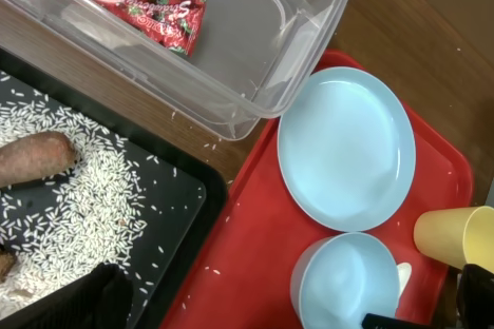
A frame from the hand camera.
- To back the gripper away from the black tray at (177, 230) along the image's horizontal axis, should it move left or right?
- Right
- Straight-line check: does the red snack wrapper at (147, 1) lie within 500 millimetres of the fingertips? (yes/no)
- Yes
- In the picture, does the path from the red tray at (231, 303) to the yellow cup at (460, 237) go down or up?
- Up
- Is the brown sausage-shaped scrap at (38, 155) currently to the left of your hand? (yes/no)
- Yes
